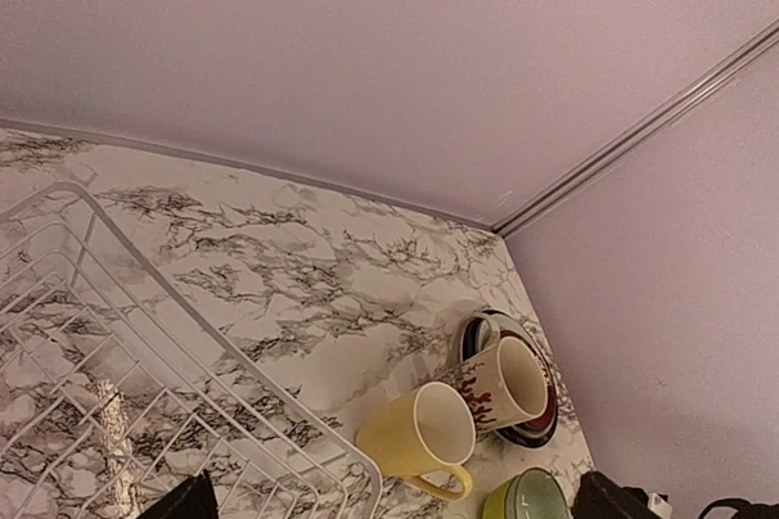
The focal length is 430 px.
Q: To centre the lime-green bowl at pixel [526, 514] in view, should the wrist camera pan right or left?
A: Right
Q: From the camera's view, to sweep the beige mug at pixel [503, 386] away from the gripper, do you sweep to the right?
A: Yes
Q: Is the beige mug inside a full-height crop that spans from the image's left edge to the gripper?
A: No
